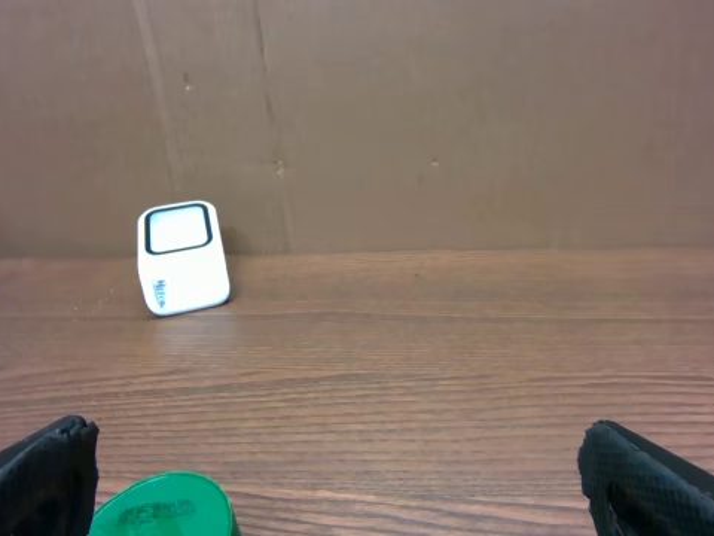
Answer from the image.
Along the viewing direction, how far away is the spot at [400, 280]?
Close to 56.0 cm.
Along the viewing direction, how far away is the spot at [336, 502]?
Close to 29.8 cm.
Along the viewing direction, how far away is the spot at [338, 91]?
Close to 55.7 cm.
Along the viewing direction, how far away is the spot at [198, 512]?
Close to 20.2 cm.
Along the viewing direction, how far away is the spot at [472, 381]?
Close to 39.4 cm.
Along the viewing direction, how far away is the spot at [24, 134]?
Close to 63.6 cm.
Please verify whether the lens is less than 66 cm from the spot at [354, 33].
yes
